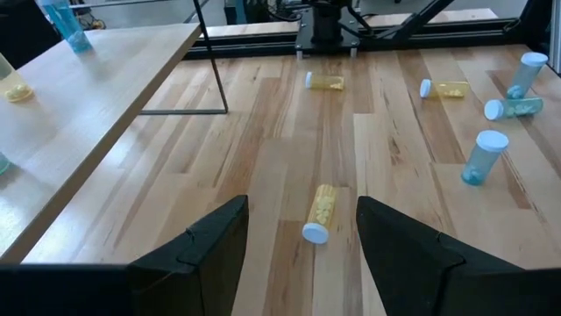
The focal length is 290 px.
Q1. What horizontal-and-vertical displacement aligns the gripper with the yellow bottle located at <320, 211>, in mm? Return JSON. Use signs: + is left and up.
A1. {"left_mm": -31, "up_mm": -104}

Q2. If the gripper moves 80 millimetres in the direction it points, is it still short of the yellow bottle located at <320, 211>, or not? Return JSON.
A2. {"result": true}

